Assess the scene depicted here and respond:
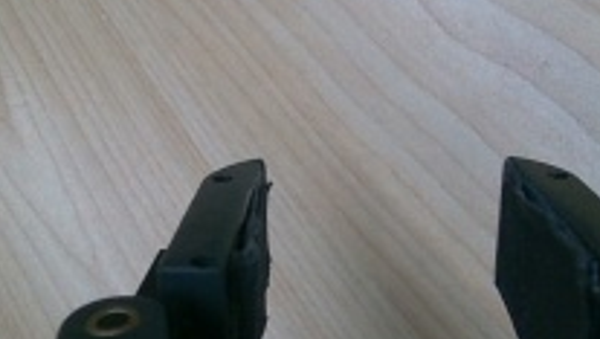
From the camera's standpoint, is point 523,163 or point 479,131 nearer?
point 523,163

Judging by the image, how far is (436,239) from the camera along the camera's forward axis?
5.71 inches

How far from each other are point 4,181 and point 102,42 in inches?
1.79

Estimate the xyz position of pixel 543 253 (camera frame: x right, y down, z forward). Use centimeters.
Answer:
(3.2, 1.1, 8.1)

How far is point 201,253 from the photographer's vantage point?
2.91 inches

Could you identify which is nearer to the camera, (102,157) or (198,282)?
(198,282)

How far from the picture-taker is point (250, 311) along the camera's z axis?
81 mm

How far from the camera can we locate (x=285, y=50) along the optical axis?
16.6cm

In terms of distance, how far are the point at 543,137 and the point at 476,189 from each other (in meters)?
0.021

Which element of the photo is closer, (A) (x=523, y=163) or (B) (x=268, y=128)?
(A) (x=523, y=163)

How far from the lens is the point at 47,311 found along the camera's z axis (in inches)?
6.17

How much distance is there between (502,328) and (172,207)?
8.3 centimetres

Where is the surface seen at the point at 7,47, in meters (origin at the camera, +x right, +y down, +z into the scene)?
(-0.082, -0.034, 0.182)

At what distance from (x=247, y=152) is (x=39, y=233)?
0.057 meters

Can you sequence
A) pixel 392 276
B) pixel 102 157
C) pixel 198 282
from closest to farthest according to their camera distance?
pixel 198 282 → pixel 392 276 → pixel 102 157

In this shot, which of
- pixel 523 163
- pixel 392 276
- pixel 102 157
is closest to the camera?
pixel 523 163

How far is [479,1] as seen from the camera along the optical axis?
161 millimetres

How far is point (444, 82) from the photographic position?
0.156 metres

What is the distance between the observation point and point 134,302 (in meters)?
0.072

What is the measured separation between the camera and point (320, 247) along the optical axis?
14.9 centimetres

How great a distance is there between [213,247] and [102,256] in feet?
0.302

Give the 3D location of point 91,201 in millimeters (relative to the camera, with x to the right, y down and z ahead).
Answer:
(-53, 8, 163)

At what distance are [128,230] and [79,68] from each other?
0.161ft
